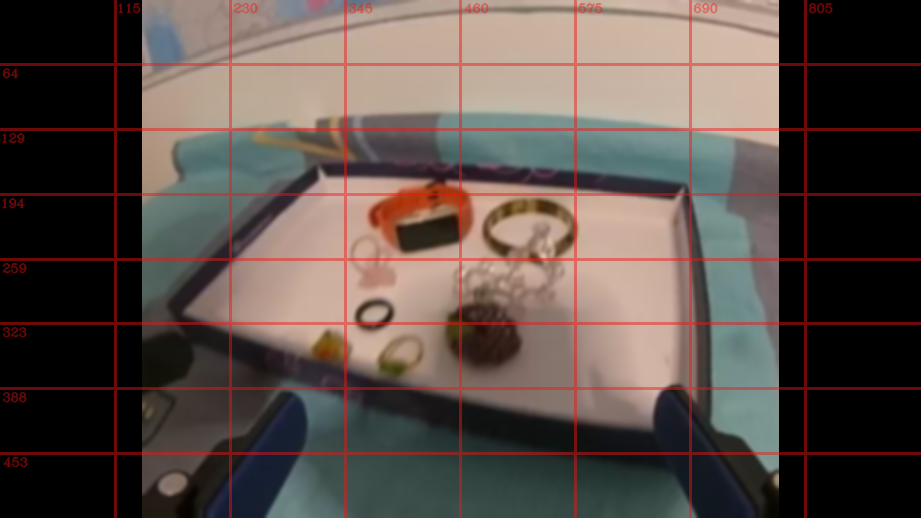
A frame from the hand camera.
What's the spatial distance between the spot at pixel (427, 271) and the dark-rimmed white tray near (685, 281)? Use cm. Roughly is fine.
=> 15
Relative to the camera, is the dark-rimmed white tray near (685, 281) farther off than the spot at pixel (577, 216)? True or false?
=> False.
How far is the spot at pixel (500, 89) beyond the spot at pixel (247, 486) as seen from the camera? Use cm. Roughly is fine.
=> 28
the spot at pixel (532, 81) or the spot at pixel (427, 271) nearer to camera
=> spot at pixel (427, 271)
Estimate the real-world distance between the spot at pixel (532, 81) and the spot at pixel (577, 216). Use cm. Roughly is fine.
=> 13
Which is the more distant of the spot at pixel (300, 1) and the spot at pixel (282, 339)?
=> spot at pixel (300, 1)
